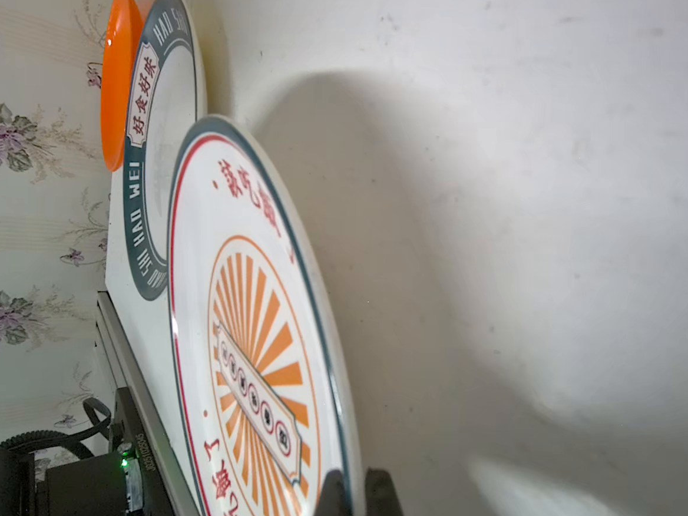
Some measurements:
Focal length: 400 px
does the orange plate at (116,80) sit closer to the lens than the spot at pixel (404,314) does Nope
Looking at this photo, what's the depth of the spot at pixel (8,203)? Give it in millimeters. 486 millimeters
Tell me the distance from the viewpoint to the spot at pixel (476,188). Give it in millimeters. 89 millimeters
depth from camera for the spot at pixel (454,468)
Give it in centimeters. 9.6 centimeters
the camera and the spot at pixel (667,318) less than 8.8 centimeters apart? Yep
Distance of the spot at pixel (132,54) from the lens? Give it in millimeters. 322 millimeters
